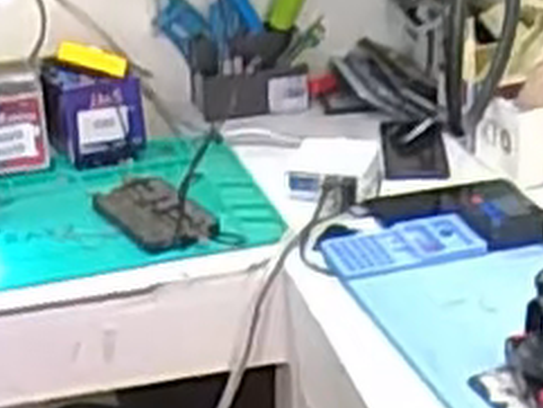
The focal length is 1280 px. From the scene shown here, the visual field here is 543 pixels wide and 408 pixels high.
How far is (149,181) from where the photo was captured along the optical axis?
4.779 feet

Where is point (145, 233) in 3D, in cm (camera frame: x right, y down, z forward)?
(-13.3, 3.1, 135.1)

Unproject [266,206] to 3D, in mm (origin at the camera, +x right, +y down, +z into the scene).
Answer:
(-5, 2, 1407)

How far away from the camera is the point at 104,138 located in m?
1.499

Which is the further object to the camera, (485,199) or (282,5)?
(282,5)

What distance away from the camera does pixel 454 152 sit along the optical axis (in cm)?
148.8

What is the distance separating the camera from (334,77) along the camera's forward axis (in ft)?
5.411

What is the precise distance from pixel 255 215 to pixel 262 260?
3.87 inches

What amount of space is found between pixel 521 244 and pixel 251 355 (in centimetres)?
29.2

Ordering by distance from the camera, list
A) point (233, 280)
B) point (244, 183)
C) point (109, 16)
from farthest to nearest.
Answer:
point (109, 16)
point (244, 183)
point (233, 280)

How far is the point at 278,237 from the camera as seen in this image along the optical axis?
1.353 m

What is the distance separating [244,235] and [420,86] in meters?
0.364

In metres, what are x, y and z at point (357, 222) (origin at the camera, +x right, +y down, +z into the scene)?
(0.091, 0.019, 1.378)

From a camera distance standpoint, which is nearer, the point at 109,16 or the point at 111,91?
the point at 111,91

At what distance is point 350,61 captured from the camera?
1691mm

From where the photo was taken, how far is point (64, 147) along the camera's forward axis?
1.511m

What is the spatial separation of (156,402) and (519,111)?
538 mm

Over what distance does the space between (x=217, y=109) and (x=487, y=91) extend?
1.201 ft

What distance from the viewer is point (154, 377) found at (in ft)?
4.329

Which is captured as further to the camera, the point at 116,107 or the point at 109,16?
the point at 109,16

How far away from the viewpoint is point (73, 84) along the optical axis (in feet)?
4.786

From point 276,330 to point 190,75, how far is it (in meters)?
0.474

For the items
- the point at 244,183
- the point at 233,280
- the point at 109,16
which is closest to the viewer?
the point at 233,280
